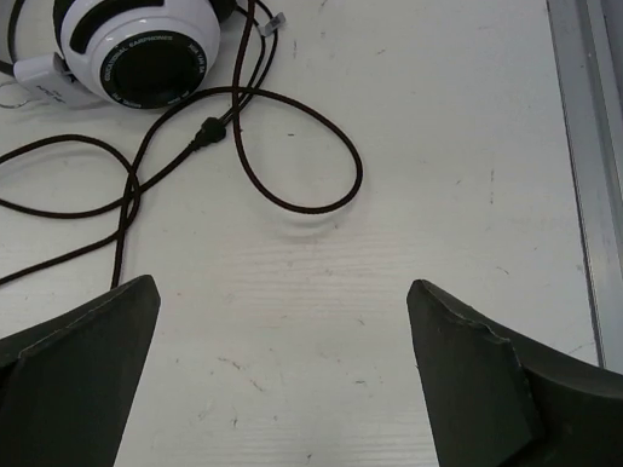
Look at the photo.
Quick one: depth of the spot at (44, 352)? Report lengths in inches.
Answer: 3.3in
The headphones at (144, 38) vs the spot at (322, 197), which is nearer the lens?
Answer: the headphones at (144, 38)
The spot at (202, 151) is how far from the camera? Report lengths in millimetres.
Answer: 336mm
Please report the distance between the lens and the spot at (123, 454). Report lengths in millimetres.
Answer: 293mm
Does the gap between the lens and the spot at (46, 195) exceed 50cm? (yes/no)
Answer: no
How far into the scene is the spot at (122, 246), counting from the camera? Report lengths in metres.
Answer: 0.321m
